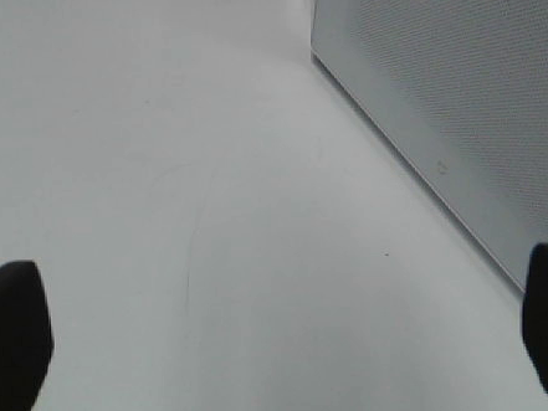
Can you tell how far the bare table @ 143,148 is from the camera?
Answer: The bare table @ 143,148 sits 471 mm from the camera.
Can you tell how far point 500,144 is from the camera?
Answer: Point 500,144 sits 361 mm from the camera.
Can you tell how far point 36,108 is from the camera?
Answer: Point 36,108 sits 494 mm from the camera.
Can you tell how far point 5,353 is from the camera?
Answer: Point 5,353 sits 107 mm from the camera.
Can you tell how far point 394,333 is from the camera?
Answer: Point 394,333 sits 384 mm from the camera.
